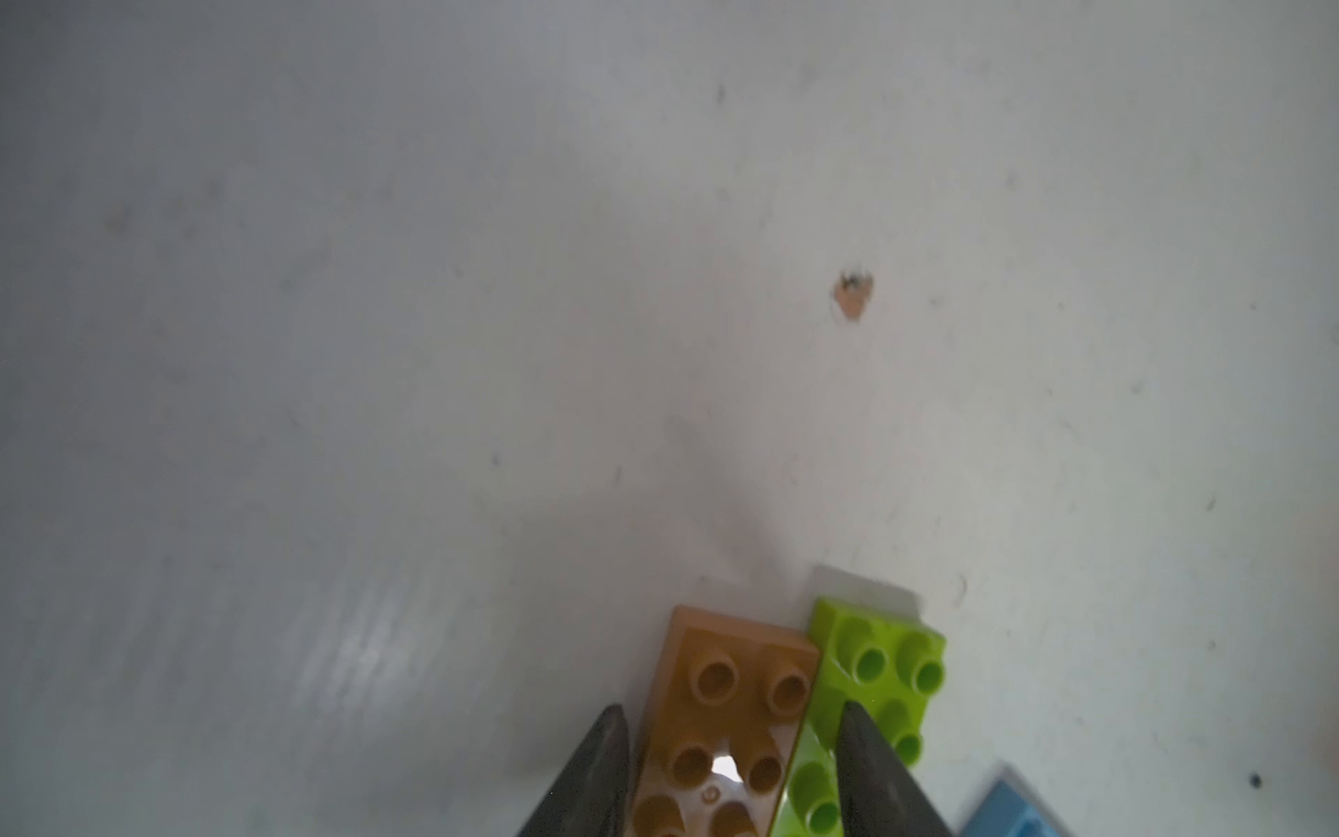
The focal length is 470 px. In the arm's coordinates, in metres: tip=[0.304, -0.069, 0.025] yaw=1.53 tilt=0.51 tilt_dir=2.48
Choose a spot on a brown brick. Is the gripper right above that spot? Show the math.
Brown brick: at (724, 695)
Where the gripper would land: (704, 709)
Error right in the image: about 0.004 m
Error up in the image: about 0.003 m
Image right, in the arm's axes = (cos(yaw), sin(yaw)) = (cos(1.53), sin(1.53)) = (0.041, 0.999)
Image up, in the arm's axes = (-sin(yaw), cos(yaw)) = (-0.999, 0.041)
Move = error right * image right + error up * image up = 0.004 * (0.041, 0.999) + 0.003 * (-0.999, 0.041) = (-0.003, 0.004) m
Goal = tip + move = (0.304, -0.069) + (-0.003, 0.004) = (0.301, -0.065) m
Distance to move = sqrt((-0.003)^2 + 0.004^2) = 0.005 m
Lined up (within 0.02 m)? 0.005 < 0.02, so yes
